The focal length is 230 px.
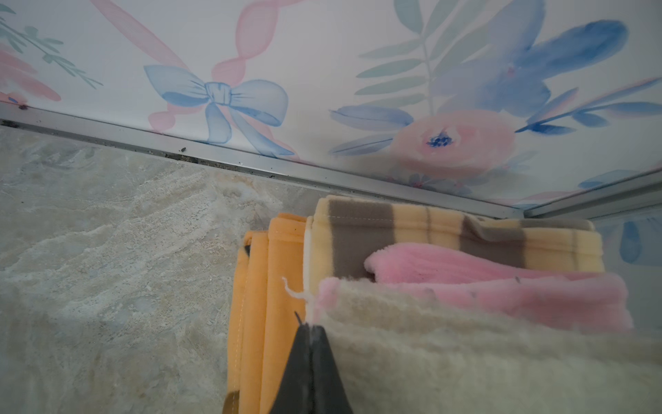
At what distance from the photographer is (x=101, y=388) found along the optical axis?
22.0 centimetres

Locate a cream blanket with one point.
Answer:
(465, 359)

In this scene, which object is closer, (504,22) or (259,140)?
(504,22)

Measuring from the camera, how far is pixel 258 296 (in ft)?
0.787

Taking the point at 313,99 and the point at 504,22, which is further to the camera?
the point at 313,99

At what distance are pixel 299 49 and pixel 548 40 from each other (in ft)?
0.618

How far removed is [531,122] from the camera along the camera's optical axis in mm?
241

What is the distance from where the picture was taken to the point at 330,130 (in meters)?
0.282

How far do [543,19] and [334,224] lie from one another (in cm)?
20.2

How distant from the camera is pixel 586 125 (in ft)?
0.773

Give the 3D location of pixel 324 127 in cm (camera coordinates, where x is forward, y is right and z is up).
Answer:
(27.8, 1.0, 8.9)

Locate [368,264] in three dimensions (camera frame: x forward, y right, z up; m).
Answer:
(0.193, 0.043, -0.044)

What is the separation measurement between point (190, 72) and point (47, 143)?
0.208 meters

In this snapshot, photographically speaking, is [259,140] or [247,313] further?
[259,140]

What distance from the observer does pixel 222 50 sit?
0.206 metres

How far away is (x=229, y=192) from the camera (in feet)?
1.002

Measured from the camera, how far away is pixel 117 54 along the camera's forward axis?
21.8 cm

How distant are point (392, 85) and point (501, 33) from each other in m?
0.081
